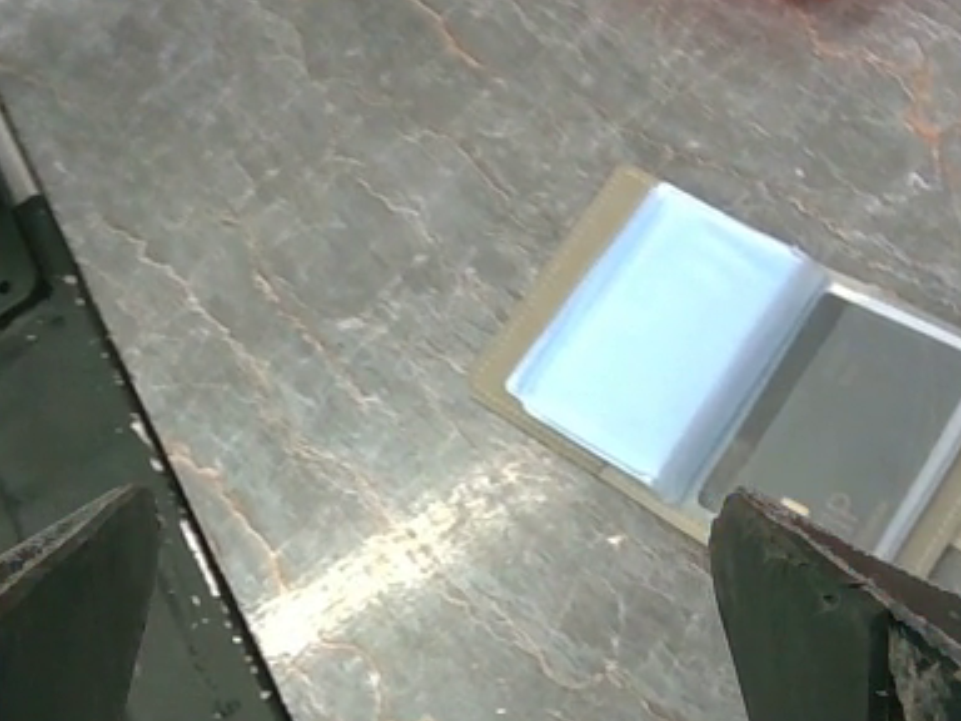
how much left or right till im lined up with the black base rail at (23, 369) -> 165mm to the left
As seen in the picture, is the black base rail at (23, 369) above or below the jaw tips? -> above
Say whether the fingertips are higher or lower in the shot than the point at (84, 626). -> higher
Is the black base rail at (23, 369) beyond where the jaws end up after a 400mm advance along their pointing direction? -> no
